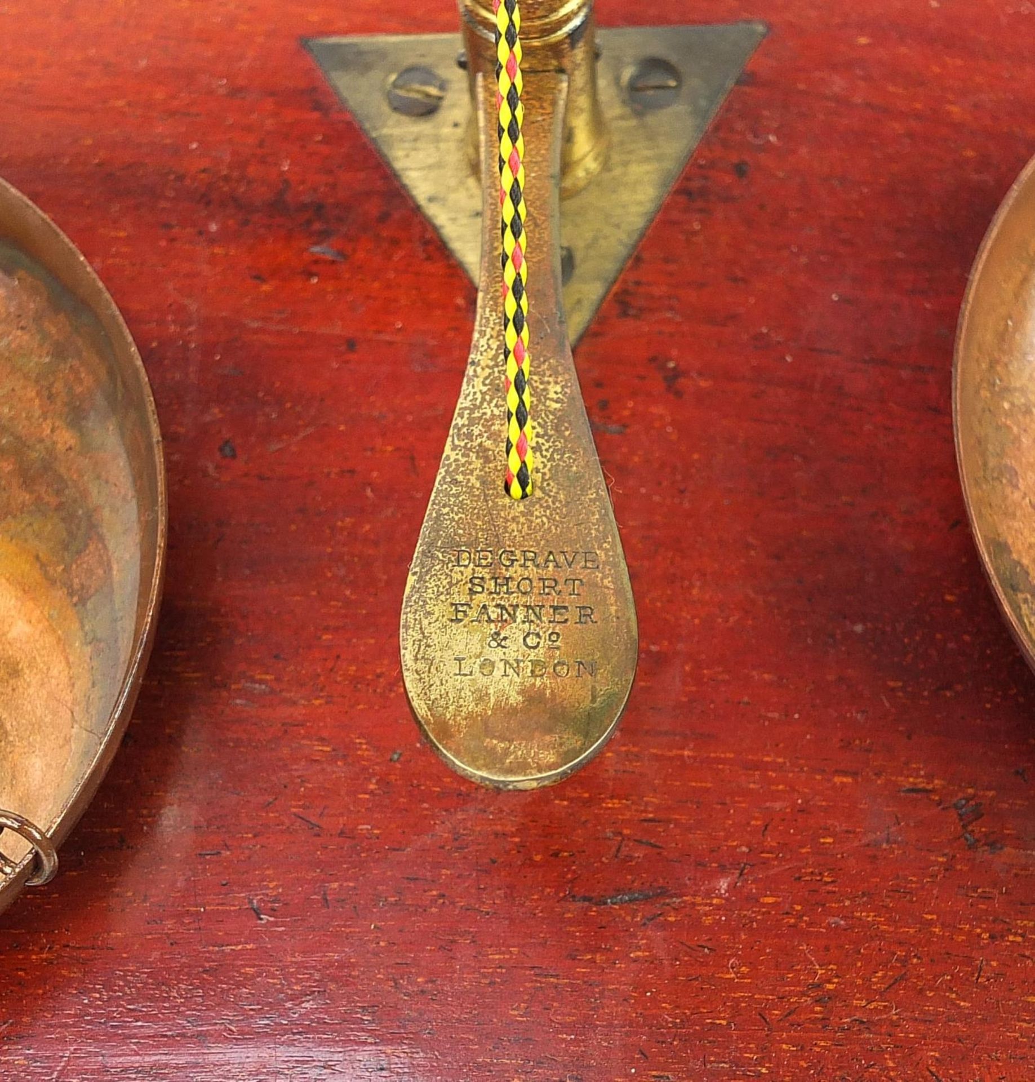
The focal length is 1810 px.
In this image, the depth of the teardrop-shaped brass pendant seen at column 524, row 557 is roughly 0.222 m.
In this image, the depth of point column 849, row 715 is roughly 0.235 m.
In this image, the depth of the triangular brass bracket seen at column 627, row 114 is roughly 0.268 m.
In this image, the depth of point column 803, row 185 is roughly 0.265 m.
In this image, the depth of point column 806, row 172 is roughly 0.266 m.
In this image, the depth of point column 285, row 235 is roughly 0.265 m.
